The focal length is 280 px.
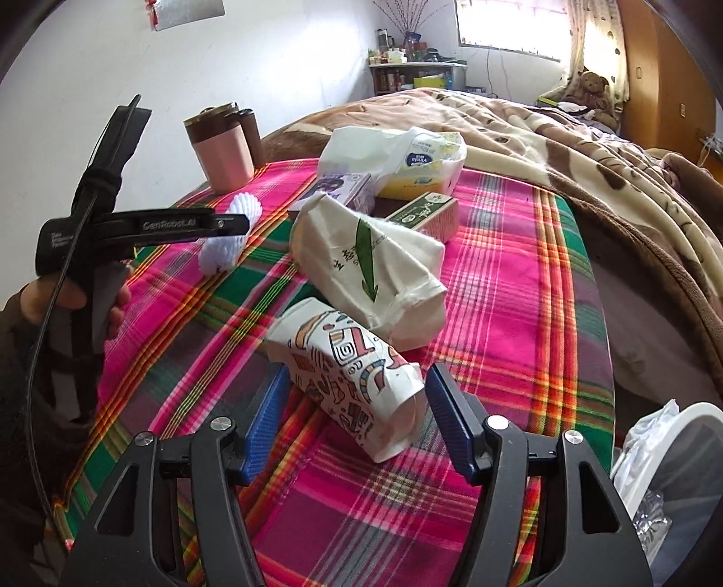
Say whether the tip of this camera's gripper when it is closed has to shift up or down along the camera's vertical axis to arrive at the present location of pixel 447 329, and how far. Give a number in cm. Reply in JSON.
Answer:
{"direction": "up", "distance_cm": 2.0}

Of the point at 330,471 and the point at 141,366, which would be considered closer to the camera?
the point at 330,471

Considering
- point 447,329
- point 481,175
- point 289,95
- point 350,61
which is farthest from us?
point 350,61

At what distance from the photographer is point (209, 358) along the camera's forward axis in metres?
0.169

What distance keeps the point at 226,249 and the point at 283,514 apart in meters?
0.195

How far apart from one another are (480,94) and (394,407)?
2.613m

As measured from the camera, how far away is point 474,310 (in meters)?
0.163

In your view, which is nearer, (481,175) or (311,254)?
(311,254)

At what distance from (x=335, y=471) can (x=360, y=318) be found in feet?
0.247

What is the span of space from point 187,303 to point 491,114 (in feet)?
3.338

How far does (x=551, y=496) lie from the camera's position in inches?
1.92

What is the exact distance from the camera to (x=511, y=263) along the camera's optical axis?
0.607 ft

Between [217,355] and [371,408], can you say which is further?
[217,355]

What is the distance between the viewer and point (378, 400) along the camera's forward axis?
9.4 cm

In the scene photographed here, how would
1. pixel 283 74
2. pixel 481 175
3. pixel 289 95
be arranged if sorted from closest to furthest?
pixel 481 175
pixel 283 74
pixel 289 95

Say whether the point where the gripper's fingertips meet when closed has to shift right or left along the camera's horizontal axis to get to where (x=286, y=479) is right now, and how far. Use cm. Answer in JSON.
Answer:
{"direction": "left", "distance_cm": 3.4}

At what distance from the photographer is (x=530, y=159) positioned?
460mm

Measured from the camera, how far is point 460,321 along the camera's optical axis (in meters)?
0.160

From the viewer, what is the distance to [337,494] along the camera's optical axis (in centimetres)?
10.6

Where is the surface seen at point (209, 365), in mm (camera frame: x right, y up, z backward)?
(-96, -43, -165)

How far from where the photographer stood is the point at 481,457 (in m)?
0.062

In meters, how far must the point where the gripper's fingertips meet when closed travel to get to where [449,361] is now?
0.053

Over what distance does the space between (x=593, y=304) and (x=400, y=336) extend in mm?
157

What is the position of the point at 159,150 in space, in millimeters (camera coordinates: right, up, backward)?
(-851, 656, -862)

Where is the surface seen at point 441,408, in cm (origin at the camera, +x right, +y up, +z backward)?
(3.1, -3.8, -9.0)

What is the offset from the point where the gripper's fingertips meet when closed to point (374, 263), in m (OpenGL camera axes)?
(0.009, 0.054, -0.004)

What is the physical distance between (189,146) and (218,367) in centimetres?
129.7
